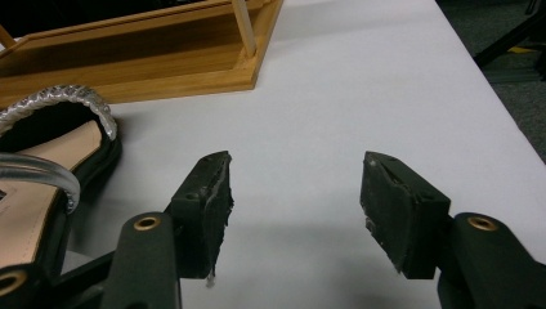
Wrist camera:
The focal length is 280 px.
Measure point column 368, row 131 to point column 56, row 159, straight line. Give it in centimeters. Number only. 21
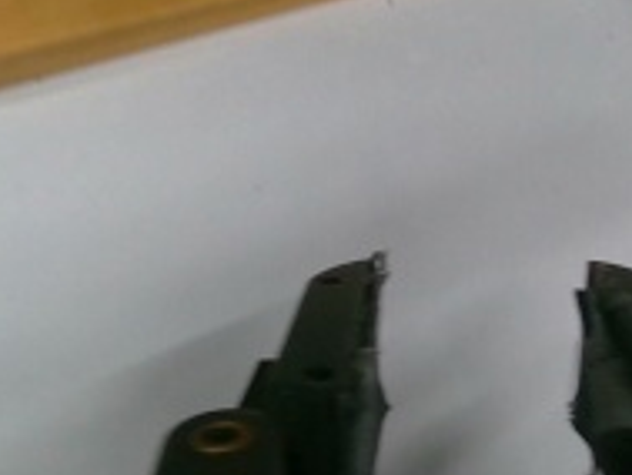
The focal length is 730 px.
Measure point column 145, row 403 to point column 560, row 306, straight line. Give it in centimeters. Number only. 8
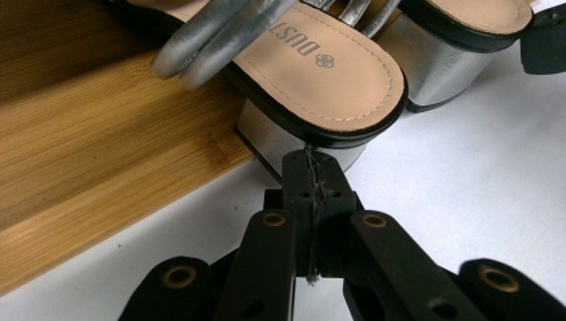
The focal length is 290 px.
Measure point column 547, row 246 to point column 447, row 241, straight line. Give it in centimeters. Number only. 6
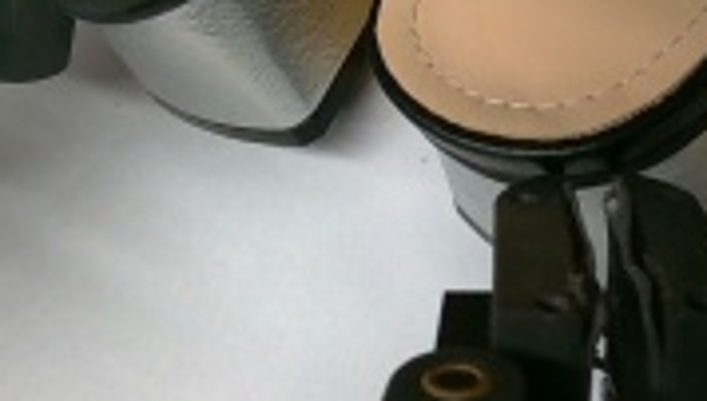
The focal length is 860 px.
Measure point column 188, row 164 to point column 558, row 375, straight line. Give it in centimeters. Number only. 15
